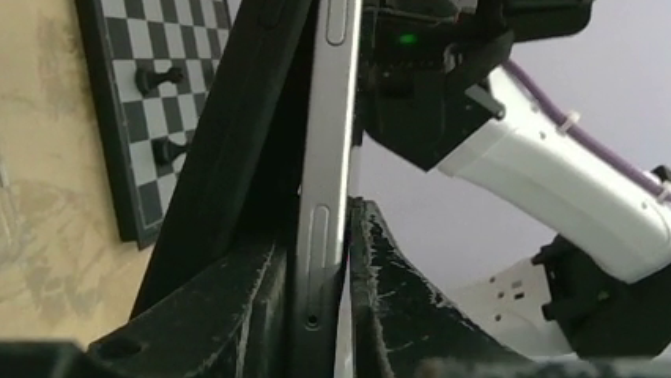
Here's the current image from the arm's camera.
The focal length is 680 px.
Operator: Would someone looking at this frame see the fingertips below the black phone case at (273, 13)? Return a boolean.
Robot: true
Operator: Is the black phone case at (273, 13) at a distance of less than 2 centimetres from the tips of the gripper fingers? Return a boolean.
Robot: false
